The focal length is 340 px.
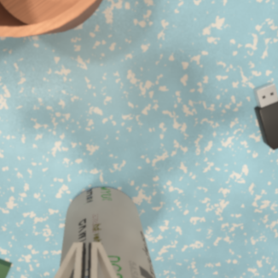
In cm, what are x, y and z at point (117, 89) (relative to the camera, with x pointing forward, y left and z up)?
(22.1, 1.5, 3.2)

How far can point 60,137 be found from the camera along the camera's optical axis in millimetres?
225

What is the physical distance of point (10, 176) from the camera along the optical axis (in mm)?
229

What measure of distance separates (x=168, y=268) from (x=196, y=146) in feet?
0.335

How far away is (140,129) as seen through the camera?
0.760 feet

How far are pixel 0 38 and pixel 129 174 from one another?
12.4 centimetres

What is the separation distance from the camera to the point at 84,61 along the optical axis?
0.213 metres

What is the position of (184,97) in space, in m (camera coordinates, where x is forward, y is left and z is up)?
(0.229, -0.029, 0.027)

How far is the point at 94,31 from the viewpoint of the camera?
8.19 inches

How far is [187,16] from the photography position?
0.701 ft

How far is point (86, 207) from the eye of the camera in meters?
0.212

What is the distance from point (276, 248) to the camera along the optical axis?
0.277 meters

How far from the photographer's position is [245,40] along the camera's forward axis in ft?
0.733

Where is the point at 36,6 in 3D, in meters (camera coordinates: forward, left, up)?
(0.195, 0.060, 0.079)
